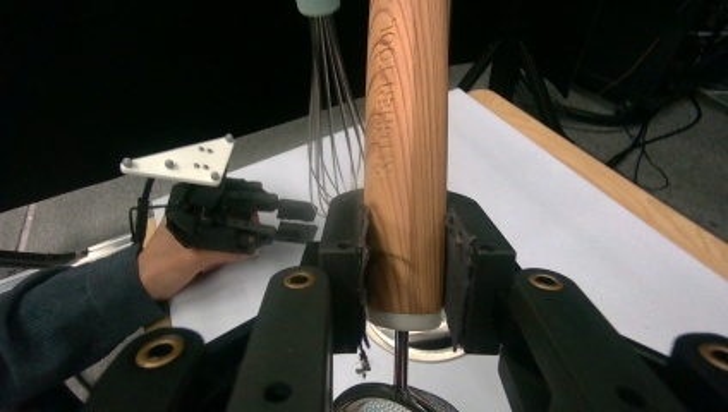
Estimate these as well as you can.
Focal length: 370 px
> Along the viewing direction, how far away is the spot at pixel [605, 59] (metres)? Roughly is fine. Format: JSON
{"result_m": 1.45}
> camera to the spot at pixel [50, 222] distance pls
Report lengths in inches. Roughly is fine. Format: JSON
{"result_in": 55}
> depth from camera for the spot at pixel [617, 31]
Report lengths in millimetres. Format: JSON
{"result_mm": 1364}
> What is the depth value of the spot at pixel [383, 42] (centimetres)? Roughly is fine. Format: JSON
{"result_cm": 9}
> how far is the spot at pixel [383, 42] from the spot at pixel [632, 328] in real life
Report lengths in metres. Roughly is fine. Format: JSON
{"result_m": 0.37}
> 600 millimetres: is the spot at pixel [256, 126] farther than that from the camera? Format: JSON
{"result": true}
